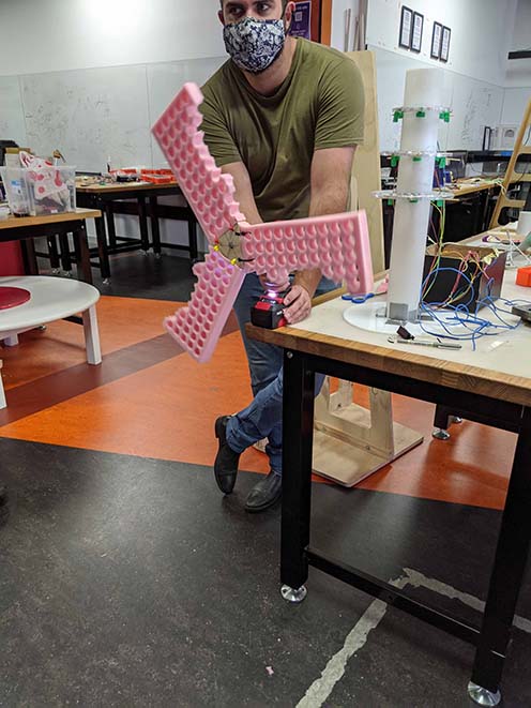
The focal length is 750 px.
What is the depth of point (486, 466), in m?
2.71
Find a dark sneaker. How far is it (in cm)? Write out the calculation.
Location: (225, 458)
Edge pixels: (222, 416), (227, 493)
Size in the image = sqrt((227 - 222)^2 + (493 - 416)^2) = 77 px
Actual size ≈ 25.7 cm
Distance from the camera = focal length * actual size / size in the image = 750 * 25.7 / 77 = 250.3 cm
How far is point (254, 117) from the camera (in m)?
2.08
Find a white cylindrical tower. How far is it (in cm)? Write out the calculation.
Location: (414, 191)
Edge pixels: (401, 319), (425, 69)
Size in the image = sqrt((425 - 401)^2 + (319 - 69)^2) = 251 px
Actual size ≈ 57.8 cm
Distance from the camera = focal length * actual size / size in the image = 750 * 57.8 / 251 = 172.7 cm
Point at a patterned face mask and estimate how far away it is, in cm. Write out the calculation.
Location: (254, 43)
Edge pixels: (226, 48), (285, 35)
Size in the image = sqrt((285 - 226)^2 + (48 - 35)^2) = 60 px
Actual size ≈ 15.3 cm
Distance from the camera = focal length * actual size / size in the image = 750 * 15.3 / 60 = 191.2 cm
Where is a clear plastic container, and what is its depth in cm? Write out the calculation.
Location: (51, 190)
Edge pixels: (31, 207), (75, 171)
Size in the image = sqrt((75 - 31)^2 + (207 - 171)^2) = 57 px
Actual size ≈ 27.6 cm
Distance from the camera = focal length * actual size / size in the image = 750 * 27.6 / 57 = 363.2 cm
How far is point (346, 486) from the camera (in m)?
2.55
